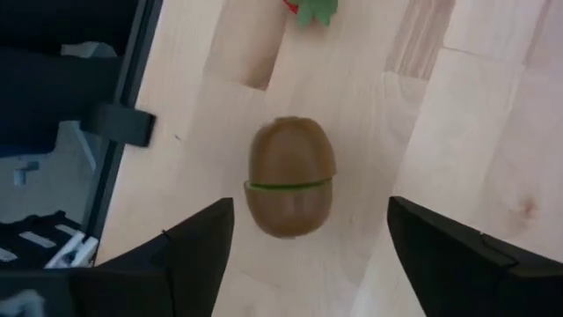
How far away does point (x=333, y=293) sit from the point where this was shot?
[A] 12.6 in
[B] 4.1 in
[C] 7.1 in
C

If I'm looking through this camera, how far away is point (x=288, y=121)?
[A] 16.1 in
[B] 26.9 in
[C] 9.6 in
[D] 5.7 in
D

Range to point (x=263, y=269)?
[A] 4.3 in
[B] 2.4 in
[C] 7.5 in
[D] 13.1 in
C

